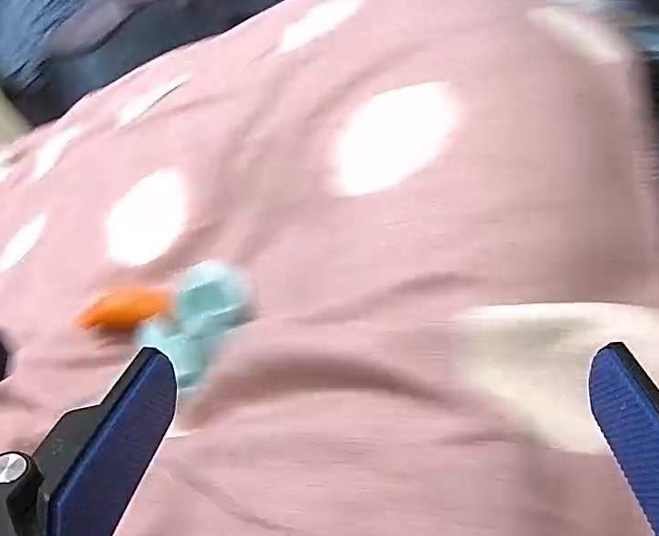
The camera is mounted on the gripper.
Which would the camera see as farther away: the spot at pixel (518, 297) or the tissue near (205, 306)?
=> the tissue near (205, 306)
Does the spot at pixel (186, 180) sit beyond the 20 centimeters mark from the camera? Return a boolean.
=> true
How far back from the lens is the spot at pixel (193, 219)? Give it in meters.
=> 0.359 meters
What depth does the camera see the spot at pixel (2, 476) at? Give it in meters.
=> 0.074 meters
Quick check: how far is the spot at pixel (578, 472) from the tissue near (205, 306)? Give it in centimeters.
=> 20.9 centimeters
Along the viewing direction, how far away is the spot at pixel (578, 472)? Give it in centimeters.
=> 14.0 centimeters
